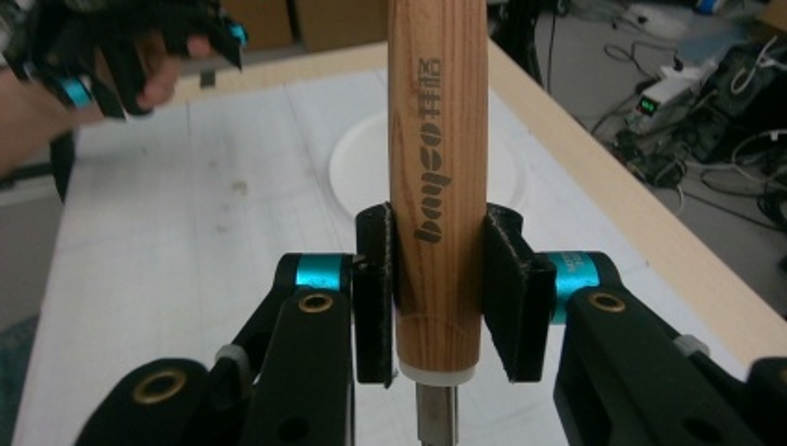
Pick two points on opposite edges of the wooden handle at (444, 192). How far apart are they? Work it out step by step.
Actual size ≈ 2.1 cm
Opposite edges: (392, 192), (485, 192)
Apparent size = 485 − 392 = 93 px
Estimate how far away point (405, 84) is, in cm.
8.6
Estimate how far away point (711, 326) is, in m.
0.32
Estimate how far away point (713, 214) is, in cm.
123.4
